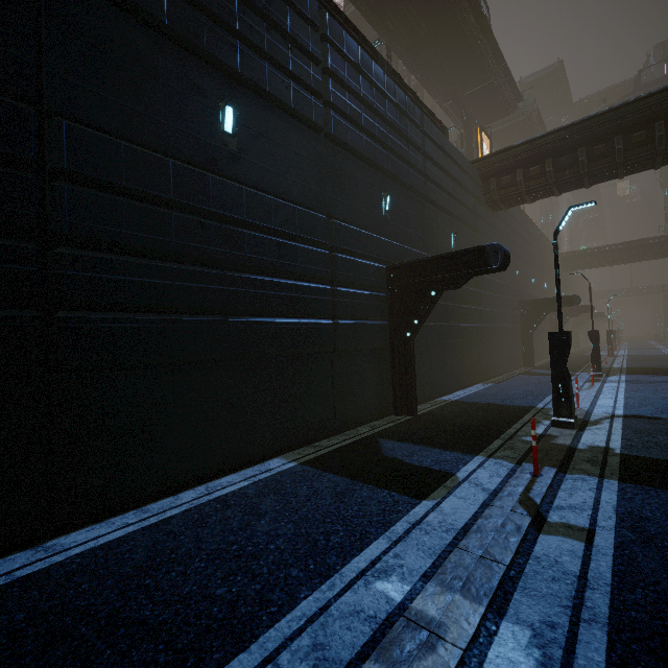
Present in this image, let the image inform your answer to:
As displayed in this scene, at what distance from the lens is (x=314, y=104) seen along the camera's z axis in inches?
350

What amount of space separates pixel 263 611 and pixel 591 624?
2.86 meters

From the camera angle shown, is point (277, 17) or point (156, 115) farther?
point (277, 17)

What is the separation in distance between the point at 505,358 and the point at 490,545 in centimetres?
2040

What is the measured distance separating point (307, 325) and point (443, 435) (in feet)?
14.5

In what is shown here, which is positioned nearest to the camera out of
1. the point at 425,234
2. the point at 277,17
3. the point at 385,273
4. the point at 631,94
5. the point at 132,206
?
the point at 132,206

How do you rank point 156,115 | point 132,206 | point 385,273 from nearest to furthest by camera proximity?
1. point 132,206
2. point 156,115
3. point 385,273

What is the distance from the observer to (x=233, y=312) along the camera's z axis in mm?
6828

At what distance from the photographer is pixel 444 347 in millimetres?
14797

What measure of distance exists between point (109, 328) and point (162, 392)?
4.62 feet

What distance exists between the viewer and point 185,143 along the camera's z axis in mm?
6383

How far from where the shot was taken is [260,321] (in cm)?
722

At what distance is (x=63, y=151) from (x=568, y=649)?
797 cm

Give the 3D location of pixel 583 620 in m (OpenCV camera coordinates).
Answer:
(2.15, 2.47, 2.88)

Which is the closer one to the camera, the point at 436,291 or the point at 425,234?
the point at 436,291

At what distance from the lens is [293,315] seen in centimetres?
816

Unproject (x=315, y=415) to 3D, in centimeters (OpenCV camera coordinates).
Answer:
(-47, 212, 862)

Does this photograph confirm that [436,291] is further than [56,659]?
Yes

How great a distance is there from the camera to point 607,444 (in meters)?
7.29

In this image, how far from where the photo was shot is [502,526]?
4.30 metres

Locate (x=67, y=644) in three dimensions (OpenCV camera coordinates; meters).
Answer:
(-2.29, 2.67, 2.87)

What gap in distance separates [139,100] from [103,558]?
23.1ft

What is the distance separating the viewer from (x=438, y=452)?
7.25m
